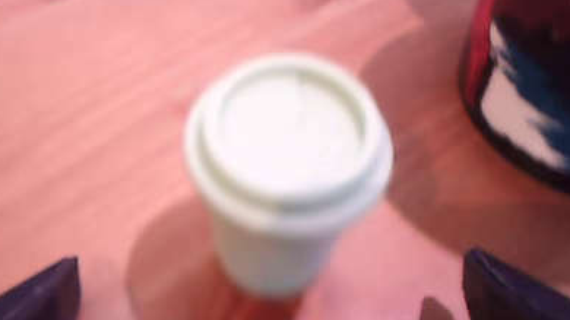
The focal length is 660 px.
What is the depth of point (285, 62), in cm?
12.3
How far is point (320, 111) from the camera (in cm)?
11.6
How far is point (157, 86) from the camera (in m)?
0.172
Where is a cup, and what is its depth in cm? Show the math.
Location: (287, 138)
Endpoints: (205, 200), (389, 137)
Span in pixels = sqrt((389 - 205)**2 + (200 - 137)**2) = 194 px
Real span ~ 3.4 cm
Depth = focal length * real span / span in pixels = 660 * 3.4 / 194 = 11.6 cm
